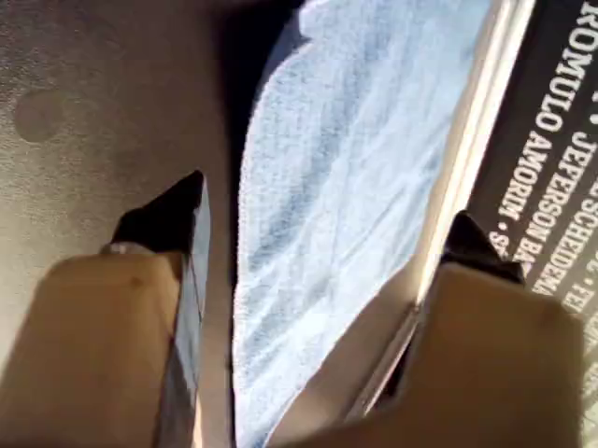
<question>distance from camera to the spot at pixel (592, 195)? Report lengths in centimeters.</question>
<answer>60.1 centimeters</answer>
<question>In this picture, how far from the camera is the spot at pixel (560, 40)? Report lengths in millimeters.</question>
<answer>506 millimeters</answer>
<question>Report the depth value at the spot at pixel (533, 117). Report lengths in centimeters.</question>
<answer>57.9 centimeters</answer>
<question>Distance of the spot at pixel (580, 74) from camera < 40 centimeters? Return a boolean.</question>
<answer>false</answer>
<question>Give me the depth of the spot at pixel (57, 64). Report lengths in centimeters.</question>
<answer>9.7 centimeters</answer>
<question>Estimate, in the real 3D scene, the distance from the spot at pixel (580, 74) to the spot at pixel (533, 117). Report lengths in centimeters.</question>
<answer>7.2 centimeters</answer>
